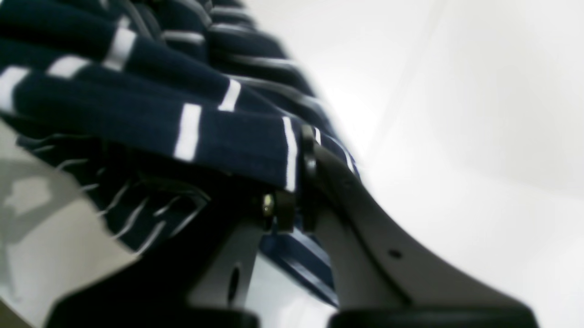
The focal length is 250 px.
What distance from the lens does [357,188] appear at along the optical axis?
0.258 feet

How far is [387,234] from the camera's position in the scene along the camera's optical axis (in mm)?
62

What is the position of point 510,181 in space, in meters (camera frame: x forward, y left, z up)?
(0.269, -0.237, -0.019)

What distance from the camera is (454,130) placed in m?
0.269

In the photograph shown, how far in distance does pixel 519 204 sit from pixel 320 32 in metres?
0.287

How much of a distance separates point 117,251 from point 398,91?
333 mm

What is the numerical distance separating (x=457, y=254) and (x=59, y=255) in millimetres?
405

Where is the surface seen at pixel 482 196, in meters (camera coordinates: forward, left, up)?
(0.266, -0.203, -0.034)

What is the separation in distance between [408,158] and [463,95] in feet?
0.308

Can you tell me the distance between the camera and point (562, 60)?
0.905ft

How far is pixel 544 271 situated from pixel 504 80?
21.3 cm

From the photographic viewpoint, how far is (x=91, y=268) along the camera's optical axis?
0.245m

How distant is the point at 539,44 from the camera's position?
0.275m

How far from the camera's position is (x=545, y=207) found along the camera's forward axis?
270mm

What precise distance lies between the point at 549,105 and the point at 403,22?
7.42 inches

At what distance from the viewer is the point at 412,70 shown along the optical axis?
0.891 ft

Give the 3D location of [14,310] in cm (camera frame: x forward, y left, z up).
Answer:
(23.7, 27.2, -14.3)

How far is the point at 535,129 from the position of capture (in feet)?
0.896
